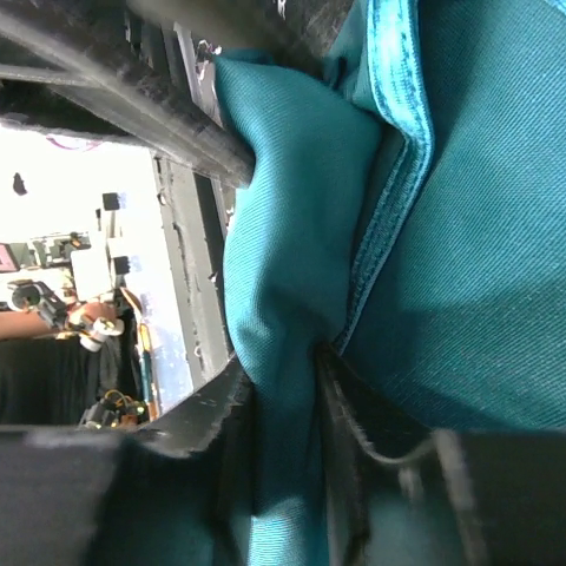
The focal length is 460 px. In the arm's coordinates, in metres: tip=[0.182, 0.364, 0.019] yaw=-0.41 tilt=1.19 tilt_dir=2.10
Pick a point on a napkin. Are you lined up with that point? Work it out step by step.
Napkin: pixel (504, 236)
Where the gripper would land if lowered straight down: (328, 340)
Error right in the picture ≈ 0.066 m
Error up in the picture ≈ 0.045 m
Picture right, in the arm's axes = (cos(yaw), sin(yaw)) = (cos(-0.41), sin(-0.41)) = (0.917, -0.399)
Picture up, in the arm's axes = (-sin(yaw), cos(yaw)) = (0.399, 0.917)
Move = error right · picture right + error up · picture up = 0.066 · (0.917, -0.399) + 0.045 · (0.399, 0.917) = (0.078, 0.015) m
Target = tip + move = (0.182, 0.364) + (0.078, 0.015) = (0.260, 0.379) m
Distance to move = √(0.078² + 0.015²) = 0.079 m
Lined up (within 0.02 m)? 0.079 ≥ 0.02, so no
